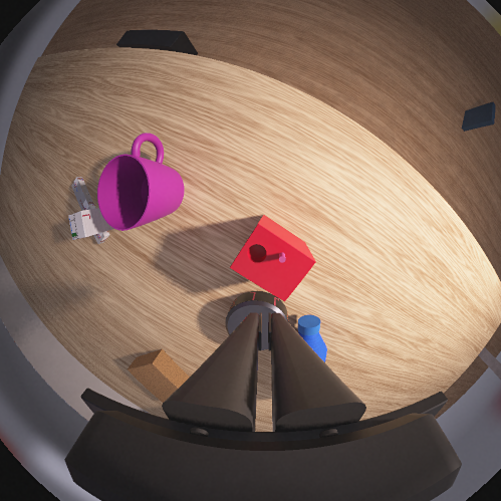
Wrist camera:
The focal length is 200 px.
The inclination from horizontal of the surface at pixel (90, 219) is 90°.
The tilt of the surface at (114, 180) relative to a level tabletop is 88°.
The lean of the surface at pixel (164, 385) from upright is 90°.
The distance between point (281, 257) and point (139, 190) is 8.6 inches.
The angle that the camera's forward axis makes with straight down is 17°.
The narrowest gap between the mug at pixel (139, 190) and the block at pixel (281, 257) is 3.8 inches.
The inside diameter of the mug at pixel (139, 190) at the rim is 3.0 inches.
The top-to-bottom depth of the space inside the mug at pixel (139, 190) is 3.1 inches.
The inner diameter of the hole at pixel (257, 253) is 0.7 inches.
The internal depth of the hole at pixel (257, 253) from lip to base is 0.6 inches.
